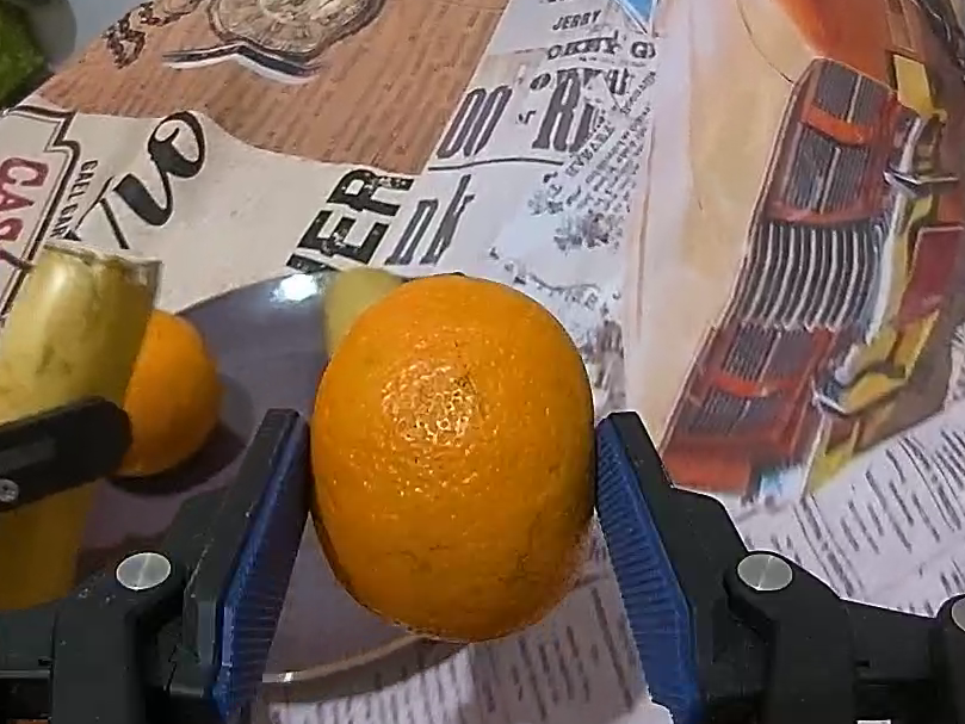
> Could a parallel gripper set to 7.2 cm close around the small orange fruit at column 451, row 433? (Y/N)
Y
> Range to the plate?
Around 31.1 cm.
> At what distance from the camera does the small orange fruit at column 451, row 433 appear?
Approximately 10.3 cm.
